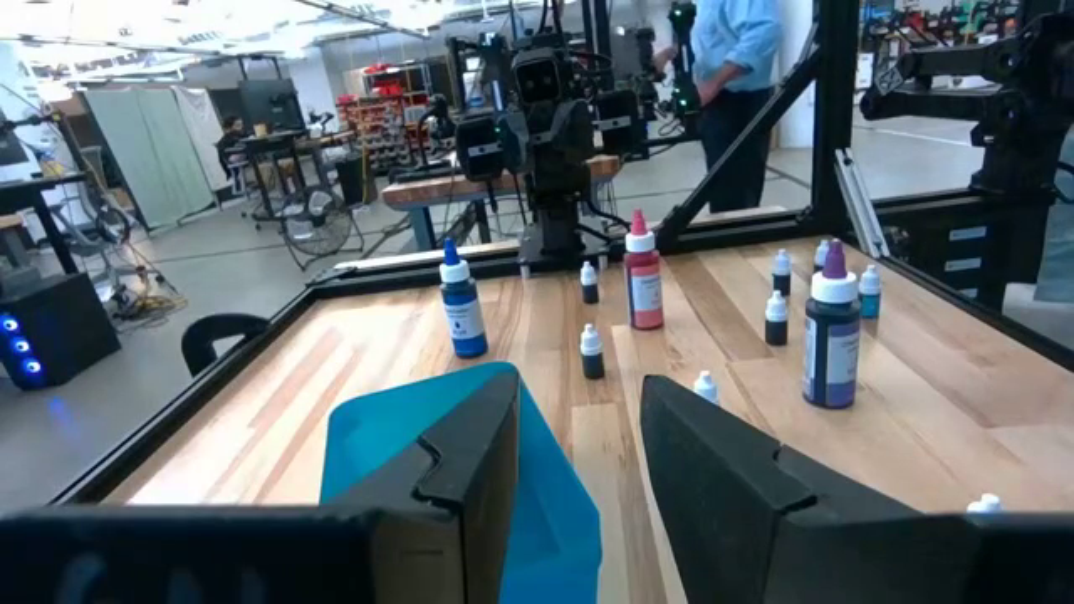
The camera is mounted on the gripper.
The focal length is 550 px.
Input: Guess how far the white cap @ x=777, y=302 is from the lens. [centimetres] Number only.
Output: 48.4
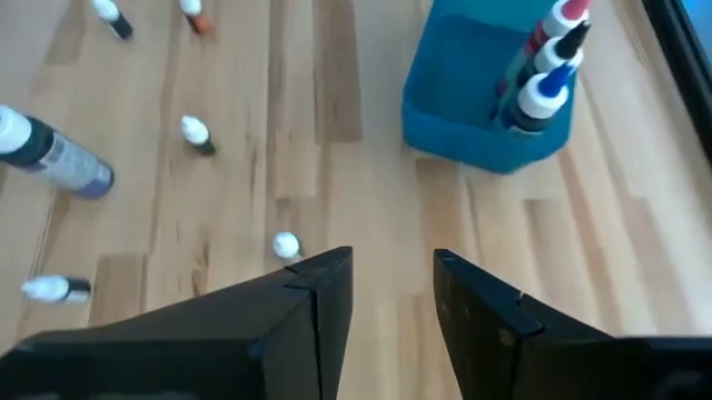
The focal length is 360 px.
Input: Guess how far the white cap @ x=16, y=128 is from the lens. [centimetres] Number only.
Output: 22.3
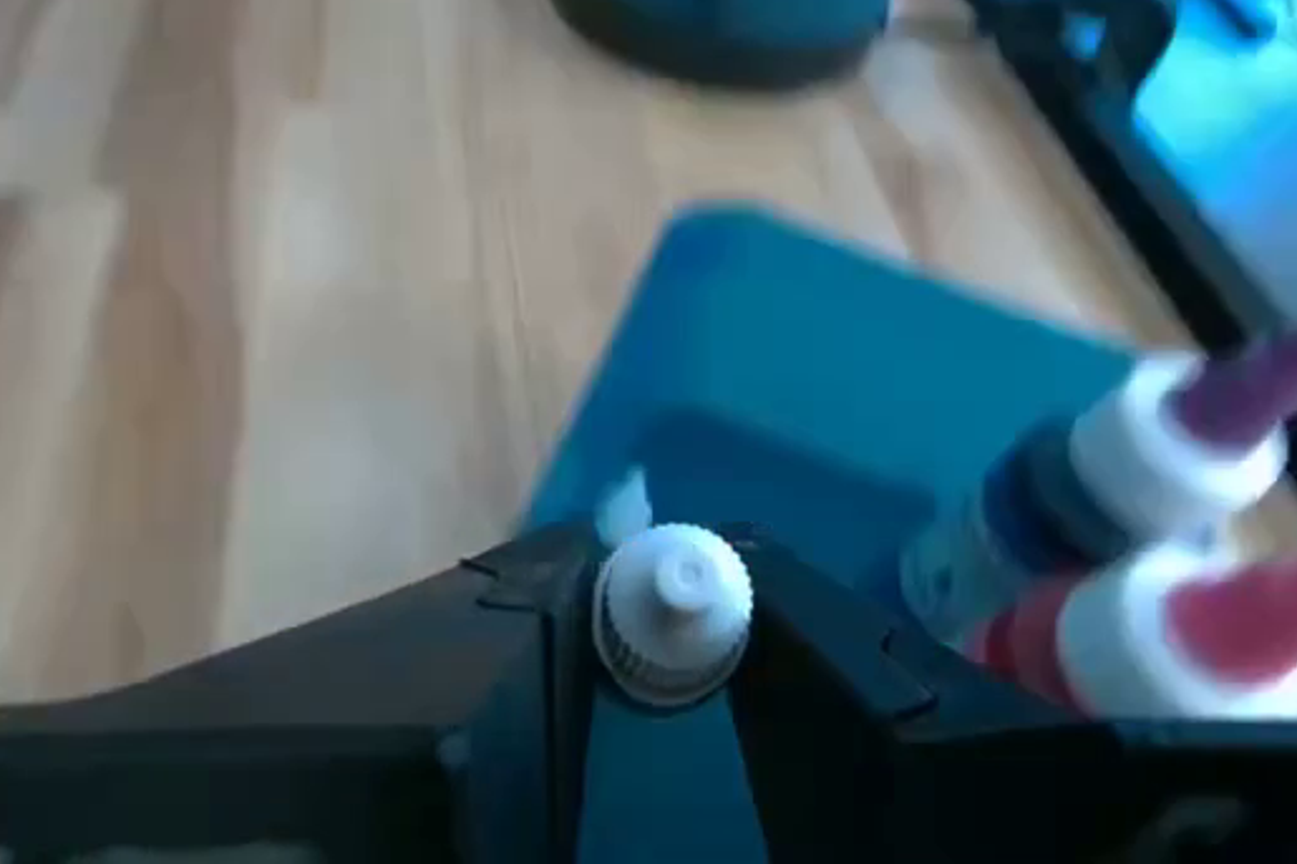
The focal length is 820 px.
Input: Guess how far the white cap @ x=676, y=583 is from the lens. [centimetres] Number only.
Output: 8.1
